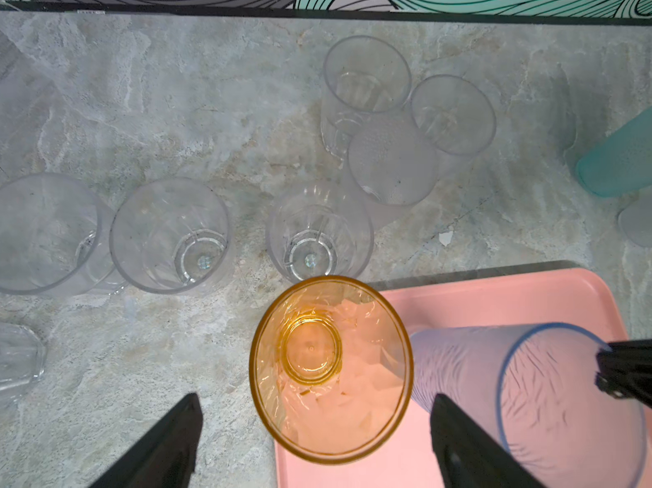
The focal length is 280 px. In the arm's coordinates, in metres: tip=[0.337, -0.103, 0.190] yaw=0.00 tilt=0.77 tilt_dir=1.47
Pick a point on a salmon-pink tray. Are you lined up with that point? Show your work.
Salmon-pink tray: pixel (504, 301)
Where the gripper would land if lowered straight down: (298, 359)
Gap right in the image ≈ 0.226 m
Gap up in the image ≈ 0.053 m
Image right, in the arm's axes = (cos(yaw), sin(yaw)) = (cos(0.00), sin(0.00)) = (1.000, 0.000)
Image up, in the arm's axes = (-sin(yaw), cos(yaw)) = (0.000, 1.000)
Move = gap right * image right + gap up * image up = 0.226 * (1.000, 0.000) + 0.053 * (0.000, 1.000) = (0.226, 0.053) m
New position = tip + move = (0.337, -0.103) + (0.226, 0.053) = (0.563, -0.050) m
Distance to move = sqrt(0.226^2 + 0.053^2) = 0.232 m
Lined up (within 0.02 m)? 0.232 >= 0.02, so no
